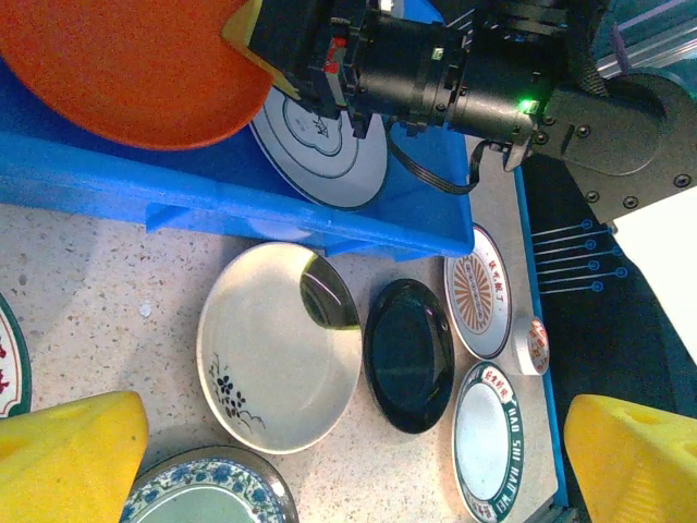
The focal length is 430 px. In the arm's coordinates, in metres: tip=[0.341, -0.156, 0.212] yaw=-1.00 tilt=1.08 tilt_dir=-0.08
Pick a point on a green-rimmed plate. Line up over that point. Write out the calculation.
Green-rimmed plate: pixel (15, 369)
Going straight down, the gripper lands at: (71, 399)
Offset right in the image ≈ -0.030 m
Offset up in the image ≈ 0.014 m
Image right, in the arm's axes = (cos(yaw), sin(yaw)) = (cos(-1.00), sin(-1.00)) = (0.540, -0.841)
Image up, in the arm's axes = (-sin(yaw), cos(yaw)) = (0.841, 0.540)
Move = offset right × image right + offset up × image up = -0.030 × (0.540, -0.841) + 0.014 × (0.841, 0.540) = (-0.004, 0.033) m
Goal = tip + move = (0.341, -0.156) + (-0.004, 0.033) = (0.337, -0.123) m
Distance to move = √((-0.004)² + 0.033²) = 0.033 m
Already lined up (within 0.02 m)? 0.033 ≥ 0.02, so no
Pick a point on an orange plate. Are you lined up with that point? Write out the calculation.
Orange plate: pixel (144, 73)
Going straight down, the gripper lands at: (71, 399)
Offset right in the image ≈ -0.008 m (as if seen from straight overhead; perspective puts the point's pixel right of the landing spot)
Offset up in the image ≈ 0.182 m
Image right, in the arm's axes = (cos(yaw), sin(yaw)) = (cos(-1.00), sin(-1.00)) = (0.540, -0.841)
Image up, in the arm's axes = (-sin(yaw), cos(yaw)) = (0.841, 0.540)
Move = offset right × image right + offset up × image up = -0.008 × (0.540, -0.841) + 0.182 × (0.841, 0.540) = (0.149, 0.105) m
Goal = tip + move = (0.341, -0.156) + (0.149, 0.105) = (0.490, -0.051) m
Distance to move = √(0.149² + 0.105²) = 0.182 m
Lined up (within 0.02 m)? 0.182 ≥ 0.02, so no
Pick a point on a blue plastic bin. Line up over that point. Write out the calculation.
Blue plastic bin: pixel (221, 190)
Going straight down, the gripper lands at: (71, 399)
Offset right in the image ≈ 0.017 m
Offset up in the image ≈ 0.095 m
Image right, in the arm's axes = (cos(yaw), sin(yaw)) = (cos(-1.00), sin(-1.00)) = (0.540, -0.841)
Image up, in the arm's axes = (-sin(yaw), cos(yaw)) = (0.841, 0.540)
Move = offset right × image right + offset up × image up = 0.017 × (0.540, -0.841) + 0.095 × (0.841, 0.540) = (0.089, 0.037) m
Goal = tip + move = (0.341, -0.156) + (0.089, 0.037) = (0.430, -0.119) m
Distance to move = √(0.089² + 0.037²) = 0.096 m
Already lined up (within 0.02 m)? 0.096 ≥ 0.02, so no
